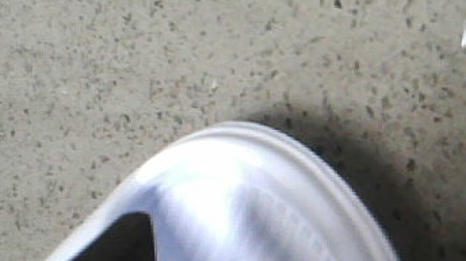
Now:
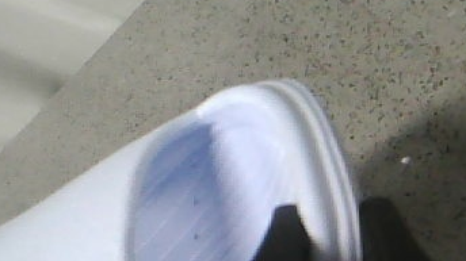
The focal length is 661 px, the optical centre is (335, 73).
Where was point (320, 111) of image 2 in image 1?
moved
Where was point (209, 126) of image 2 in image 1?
moved
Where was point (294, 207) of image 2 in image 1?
moved
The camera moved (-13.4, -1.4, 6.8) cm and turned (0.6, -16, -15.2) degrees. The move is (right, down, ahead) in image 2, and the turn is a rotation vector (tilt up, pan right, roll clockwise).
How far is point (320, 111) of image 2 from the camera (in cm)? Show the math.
Match in image 1: it moved, so can't triangulate
Depth ~ 12.6 cm
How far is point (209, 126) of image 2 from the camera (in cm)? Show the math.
Match in image 1: it moved, so can't triangulate
Depth ~ 15.8 cm
